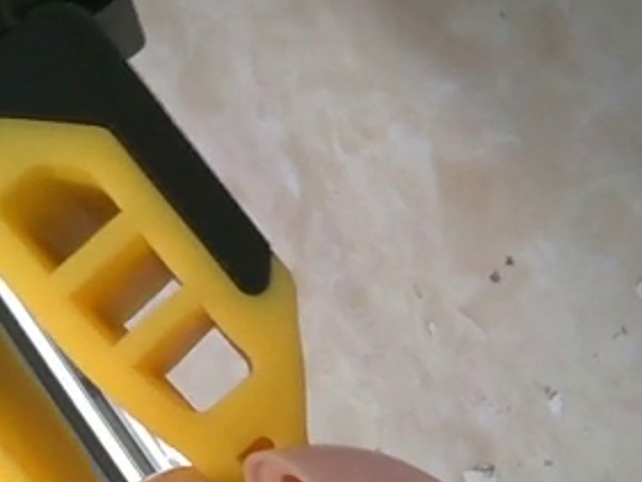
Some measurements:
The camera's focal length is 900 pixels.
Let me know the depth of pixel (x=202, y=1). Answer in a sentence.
Pixel (x=202, y=1) is at a depth of 37.0cm.
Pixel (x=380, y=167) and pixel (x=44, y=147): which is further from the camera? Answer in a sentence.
Depth comparison of pixel (x=380, y=167) and pixel (x=44, y=147): the farther is pixel (x=380, y=167).
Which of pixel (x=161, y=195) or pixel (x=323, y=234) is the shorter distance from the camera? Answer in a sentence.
In this photo, of pixel (x=161, y=195) and pixel (x=323, y=234), the one closer to the camera is pixel (x=161, y=195).
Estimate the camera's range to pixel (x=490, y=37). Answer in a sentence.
Pixel (x=490, y=37) is at a depth of 36.1cm.
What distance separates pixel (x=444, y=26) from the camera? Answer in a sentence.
Along the camera's viewing axis, pixel (x=444, y=26) is 36.2cm out.
